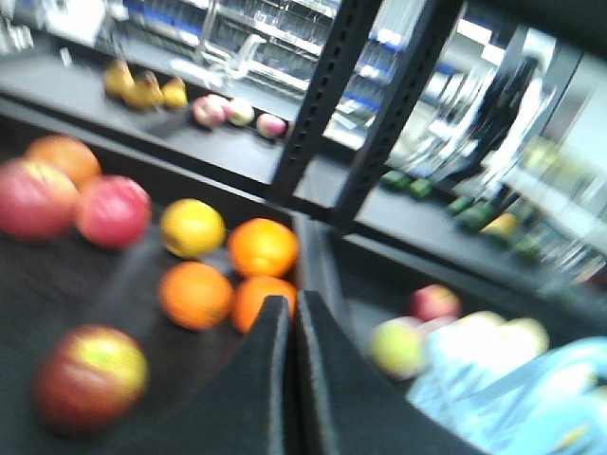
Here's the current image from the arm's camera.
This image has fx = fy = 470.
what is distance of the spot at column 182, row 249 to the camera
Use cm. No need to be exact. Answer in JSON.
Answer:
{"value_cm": 65}
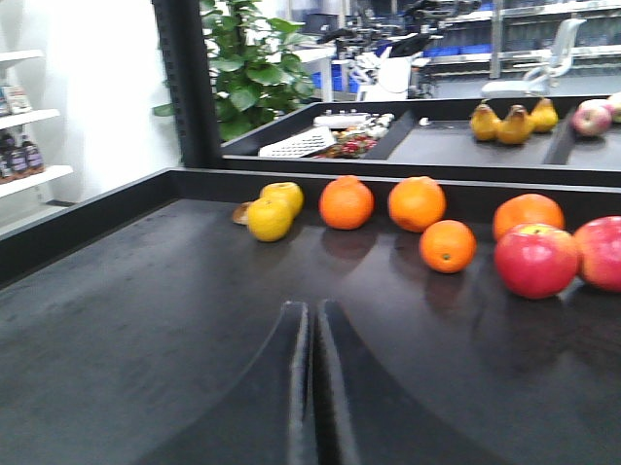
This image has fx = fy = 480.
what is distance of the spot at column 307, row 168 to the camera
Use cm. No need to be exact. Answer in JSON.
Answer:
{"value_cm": 108}
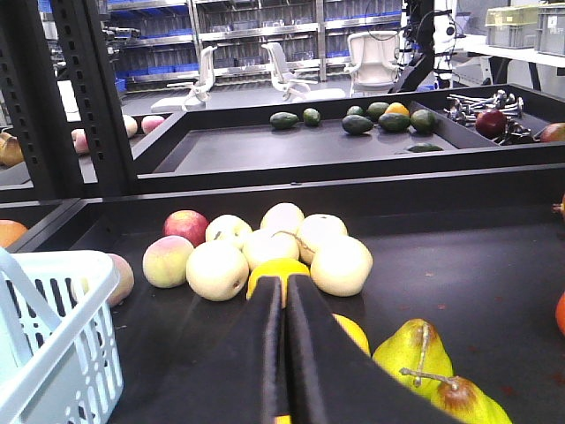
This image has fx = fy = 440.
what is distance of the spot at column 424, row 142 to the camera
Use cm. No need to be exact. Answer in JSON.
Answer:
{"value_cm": 122}
